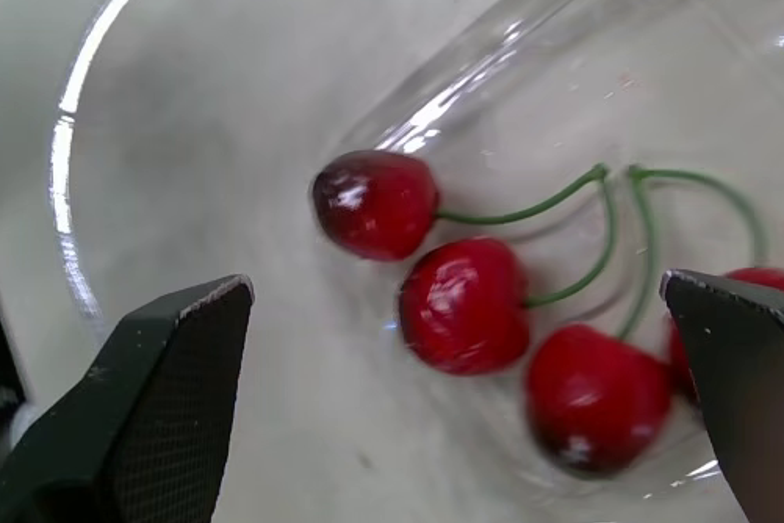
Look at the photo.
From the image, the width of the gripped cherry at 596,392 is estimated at 2.8cm.
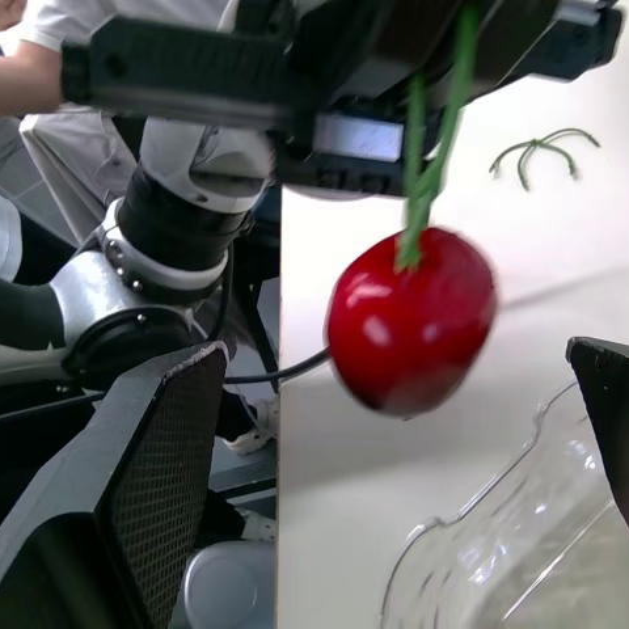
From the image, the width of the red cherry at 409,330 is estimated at 2.6cm.
